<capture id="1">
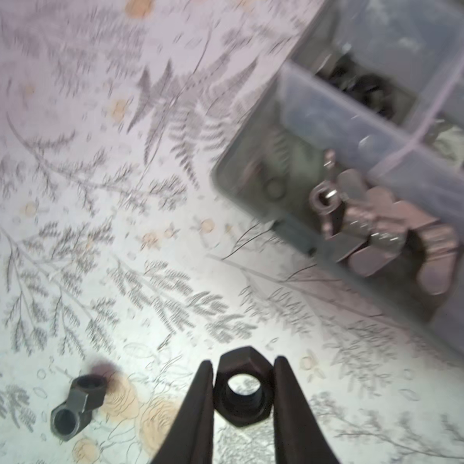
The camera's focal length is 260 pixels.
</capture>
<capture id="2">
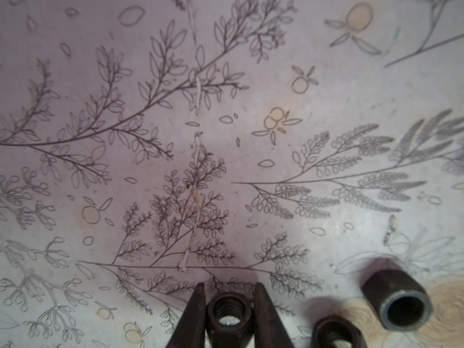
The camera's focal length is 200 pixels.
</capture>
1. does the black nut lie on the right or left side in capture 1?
left
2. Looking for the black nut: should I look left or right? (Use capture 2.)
right
